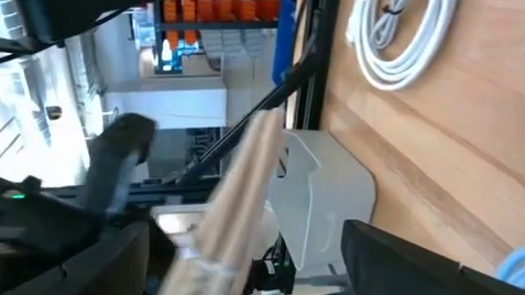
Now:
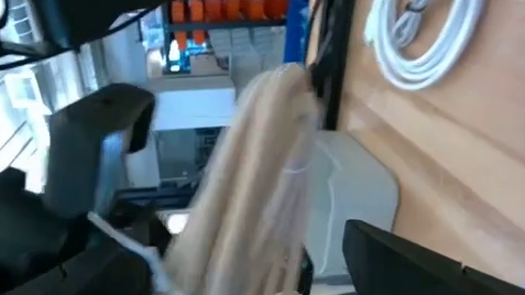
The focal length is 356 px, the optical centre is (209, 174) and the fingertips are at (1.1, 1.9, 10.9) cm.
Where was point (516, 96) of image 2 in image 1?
[484, 97]
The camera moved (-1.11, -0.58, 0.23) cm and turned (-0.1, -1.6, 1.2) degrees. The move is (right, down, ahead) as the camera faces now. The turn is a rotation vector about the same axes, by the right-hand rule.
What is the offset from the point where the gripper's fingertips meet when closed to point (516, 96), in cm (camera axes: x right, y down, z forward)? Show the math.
Same point in image 1: (484, 97)
Lens distortion: small, but the parallax is too slight for a reliable depth
Depth: about 24.7 cm
Right of the camera: about 21.6 cm
Down from the camera: about -5.5 cm
Offset = (right, down, depth) - fingertips = (21.6, -5.5, 24.7) - (1.1, 1.9, 10.9) = (20.5, -7.4, 13.8) cm
If I closed now, would that point be between the fingertips? no
